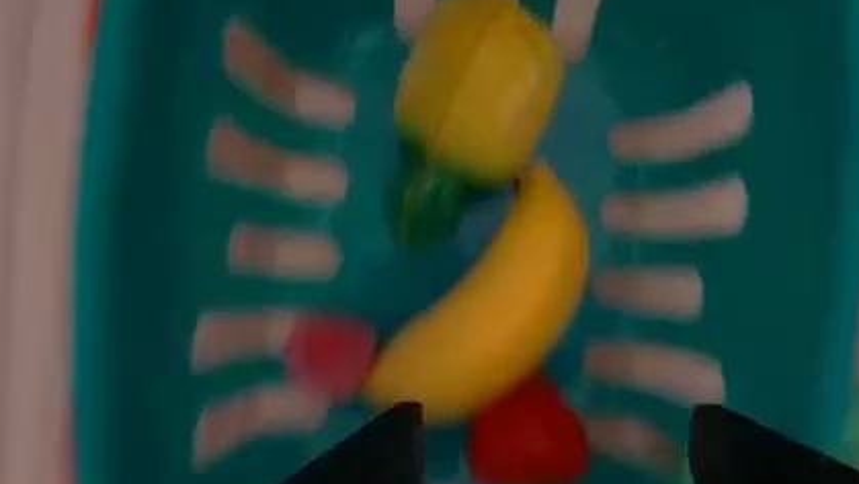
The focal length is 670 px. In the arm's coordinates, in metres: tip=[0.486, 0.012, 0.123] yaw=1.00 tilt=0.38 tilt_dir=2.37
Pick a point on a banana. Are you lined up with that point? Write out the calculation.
Banana: at (476, 341)
Where the gripper would land: (510, 398)
Error right in the image ≈ -0.011 m
Error up in the image ≈ 0.017 m
Image right, in the arm's axes = (cos(yaw), sin(yaw)) = (cos(1.00), sin(1.00)) = (0.540, 0.841)
Image up, in the arm's axes = (-sin(yaw), cos(yaw)) = (-0.841, 0.540)
Move = error right * image right + error up * image up = -0.011 * (0.540, 0.841) + 0.017 * (-0.841, 0.540) = (-0.020, 0.000) m
Goal = tip + move = (0.486, 0.012) + (-0.020, 0.000) = (0.466, 0.012) m
Length of the move = sqrt((-0.020)^2 + 0.000^2) = 0.02000 m
Lined up (within 0.02 m)? 0.02000 >= 0.02, so no
